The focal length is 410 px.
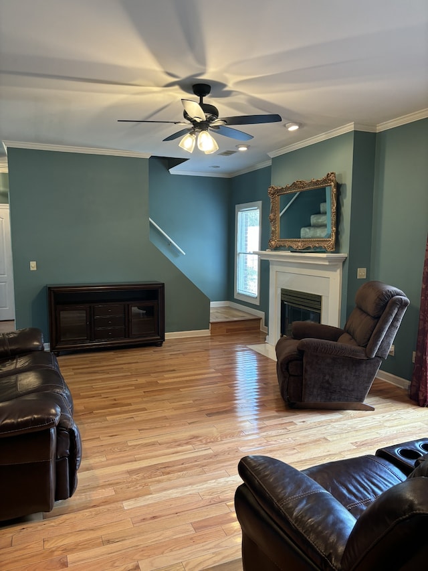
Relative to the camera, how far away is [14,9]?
2.15m

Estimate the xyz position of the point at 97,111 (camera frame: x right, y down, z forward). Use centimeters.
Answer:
(-110, -164, 385)

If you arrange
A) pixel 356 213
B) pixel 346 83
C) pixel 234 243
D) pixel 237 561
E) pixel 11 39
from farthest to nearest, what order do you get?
1. pixel 234 243
2. pixel 356 213
3. pixel 346 83
4. pixel 11 39
5. pixel 237 561

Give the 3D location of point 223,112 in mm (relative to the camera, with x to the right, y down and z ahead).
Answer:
(92, -1638, 3861)

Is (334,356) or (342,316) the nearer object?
(334,356)

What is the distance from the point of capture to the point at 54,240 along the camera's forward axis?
18.0 feet

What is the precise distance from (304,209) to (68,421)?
12.3 ft

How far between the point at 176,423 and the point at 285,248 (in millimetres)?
2930

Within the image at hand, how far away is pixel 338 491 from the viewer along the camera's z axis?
1636 mm

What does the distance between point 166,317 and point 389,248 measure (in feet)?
10.8

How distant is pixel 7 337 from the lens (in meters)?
3.39

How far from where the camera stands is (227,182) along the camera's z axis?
776 cm

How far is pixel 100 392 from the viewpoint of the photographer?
13.1 feet

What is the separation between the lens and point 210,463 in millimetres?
2707

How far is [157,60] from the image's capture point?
2742 mm

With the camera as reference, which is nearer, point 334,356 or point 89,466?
point 89,466

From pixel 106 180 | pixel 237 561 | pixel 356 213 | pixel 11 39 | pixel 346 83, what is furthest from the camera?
pixel 106 180

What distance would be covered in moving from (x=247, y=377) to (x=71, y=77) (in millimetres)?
3255

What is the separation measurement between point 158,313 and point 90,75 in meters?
3.29

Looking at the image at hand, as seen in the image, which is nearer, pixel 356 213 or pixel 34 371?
pixel 34 371

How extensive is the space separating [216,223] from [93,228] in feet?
8.89

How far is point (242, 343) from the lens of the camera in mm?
5988

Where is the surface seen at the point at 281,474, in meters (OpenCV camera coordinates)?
(0.24, 0.66, 1.42)
